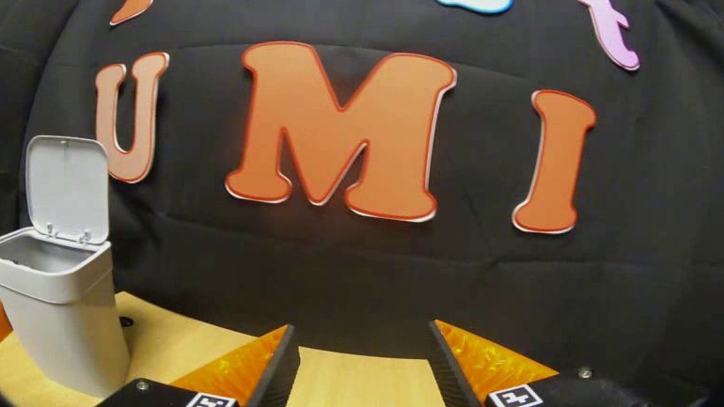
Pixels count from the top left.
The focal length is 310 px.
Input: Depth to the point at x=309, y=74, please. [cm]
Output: 44.7cm.
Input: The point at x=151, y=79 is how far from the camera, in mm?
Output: 443mm.
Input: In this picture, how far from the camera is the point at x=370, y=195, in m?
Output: 0.483m.
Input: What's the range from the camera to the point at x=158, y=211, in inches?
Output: 20.6in.
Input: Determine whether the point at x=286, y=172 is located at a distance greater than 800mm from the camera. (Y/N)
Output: N.
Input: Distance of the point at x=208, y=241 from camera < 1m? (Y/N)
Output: Y.
